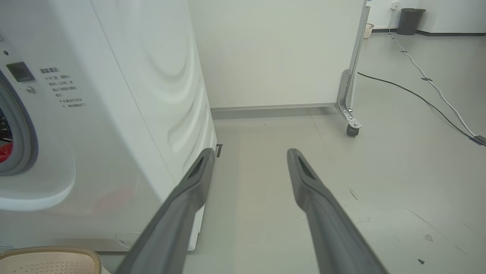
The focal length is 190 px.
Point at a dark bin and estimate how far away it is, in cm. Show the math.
Position in the image: (411, 16)
Edges: (399, 19), (419, 23)
Apparent span = √((419 - 399)² + (23 - 19)²) = 20 px
Actual span ≈ 25.8 cm
Depth = focal length × actual span / apparent span = 190 × 25.8 / 20 = 245.1 cm
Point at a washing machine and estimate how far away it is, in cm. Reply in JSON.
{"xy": [107, 128], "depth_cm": 22.4}
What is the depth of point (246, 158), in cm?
76.1
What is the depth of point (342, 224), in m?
0.064
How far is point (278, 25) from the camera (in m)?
0.695
